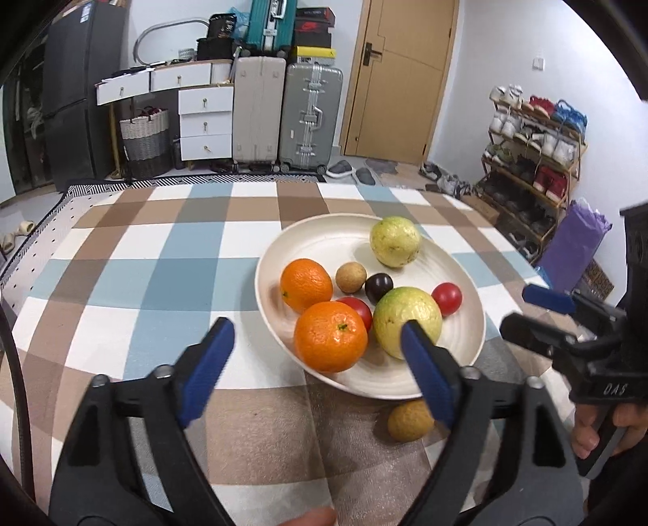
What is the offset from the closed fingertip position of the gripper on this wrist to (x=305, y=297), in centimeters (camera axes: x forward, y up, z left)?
(5.1, 0.4, 0.8)

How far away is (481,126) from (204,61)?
2.226 meters

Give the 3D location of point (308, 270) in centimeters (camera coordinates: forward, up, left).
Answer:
(18.4, -1.2, 0.6)

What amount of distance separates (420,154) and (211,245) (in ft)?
8.537

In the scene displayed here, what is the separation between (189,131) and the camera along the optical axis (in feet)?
4.436

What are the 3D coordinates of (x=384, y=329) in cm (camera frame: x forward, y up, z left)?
(16.2, -5.1, -4.6)

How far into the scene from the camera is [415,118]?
205.0 cm

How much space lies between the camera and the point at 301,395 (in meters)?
0.154

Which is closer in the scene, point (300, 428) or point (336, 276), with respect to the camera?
point (300, 428)

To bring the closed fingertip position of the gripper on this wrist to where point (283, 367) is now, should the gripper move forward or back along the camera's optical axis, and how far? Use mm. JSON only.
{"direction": "forward", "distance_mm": 39}

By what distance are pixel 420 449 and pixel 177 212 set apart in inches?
14.74

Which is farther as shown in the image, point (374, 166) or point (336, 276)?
point (374, 166)

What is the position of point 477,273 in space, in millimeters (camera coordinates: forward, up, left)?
(282, -25, -214)

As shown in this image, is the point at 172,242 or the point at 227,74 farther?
the point at 227,74

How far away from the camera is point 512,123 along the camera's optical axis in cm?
107.1

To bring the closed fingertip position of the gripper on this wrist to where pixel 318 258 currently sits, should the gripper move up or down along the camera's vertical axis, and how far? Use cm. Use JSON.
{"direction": "up", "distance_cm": 3.1}

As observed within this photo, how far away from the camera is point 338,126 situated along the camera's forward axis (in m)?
1.997

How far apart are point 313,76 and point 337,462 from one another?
1.643 meters

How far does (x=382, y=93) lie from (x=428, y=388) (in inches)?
94.25

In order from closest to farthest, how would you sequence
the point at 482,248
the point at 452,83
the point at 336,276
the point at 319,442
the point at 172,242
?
the point at 319,442 < the point at 336,276 < the point at 172,242 < the point at 482,248 < the point at 452,83

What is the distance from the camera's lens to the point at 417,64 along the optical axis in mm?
1681

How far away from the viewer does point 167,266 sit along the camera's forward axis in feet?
0.743

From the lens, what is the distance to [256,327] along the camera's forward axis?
7.58 inches

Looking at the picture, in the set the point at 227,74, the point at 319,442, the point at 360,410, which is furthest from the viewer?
the point at 227,74

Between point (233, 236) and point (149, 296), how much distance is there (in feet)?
0.397

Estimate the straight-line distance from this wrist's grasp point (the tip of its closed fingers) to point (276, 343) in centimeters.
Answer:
7.1

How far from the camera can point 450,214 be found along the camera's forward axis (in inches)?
16.15
